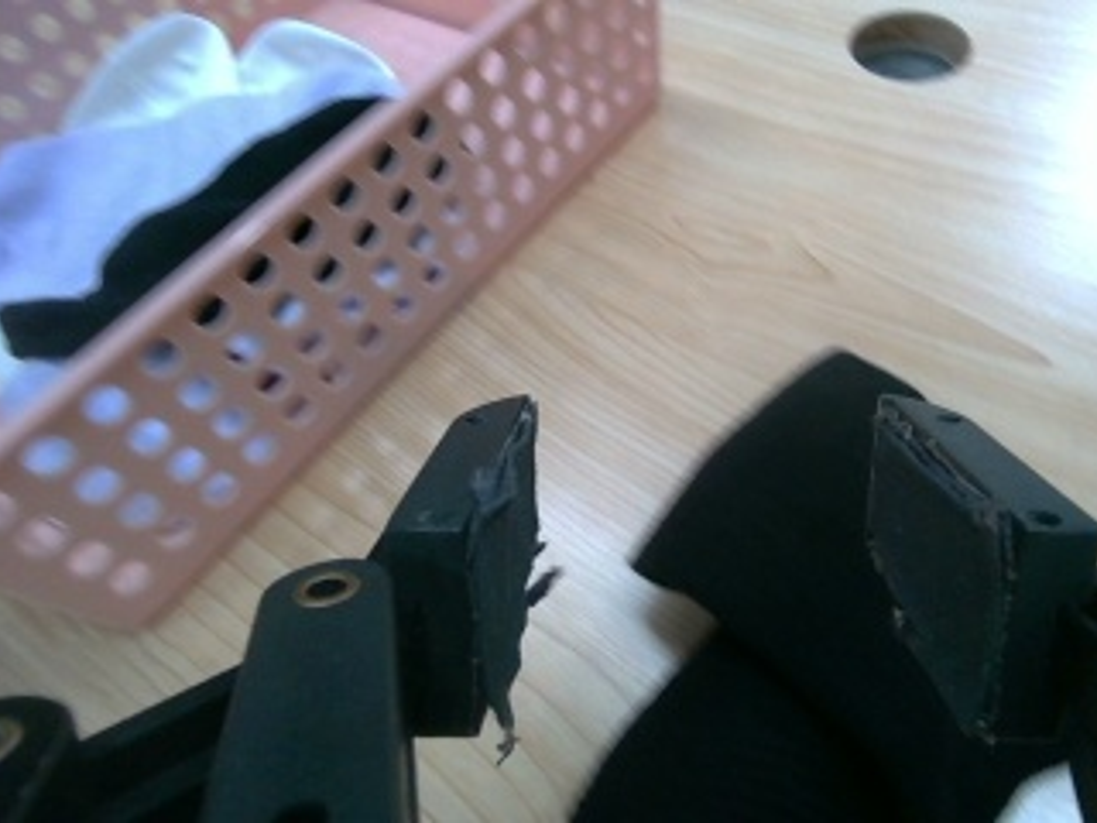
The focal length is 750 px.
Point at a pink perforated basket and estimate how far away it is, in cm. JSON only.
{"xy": [83, 502], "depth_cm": 17.2}
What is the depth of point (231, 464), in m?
0.204
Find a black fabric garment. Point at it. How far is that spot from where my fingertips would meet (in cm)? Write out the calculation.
Where the fingertips would meet: pixel (698, 454), depth ≈ 11.2 cm
Black fabric garment: pixel (53, 327), depth ≈ 23.6 cm
Forward = object depth - fingertip depth = 23.6 - 11.2 = 12.4 cm
Right of the fingertips ≈ -19.6 cm
Down from the fingertips ≈ -3.3 cm
Distance = √(forward² + right² + down²) = √(12.4² + (-19.6)² + (-3.3)²) = 23.4 cm
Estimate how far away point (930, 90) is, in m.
0.297
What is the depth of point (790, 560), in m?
0.197
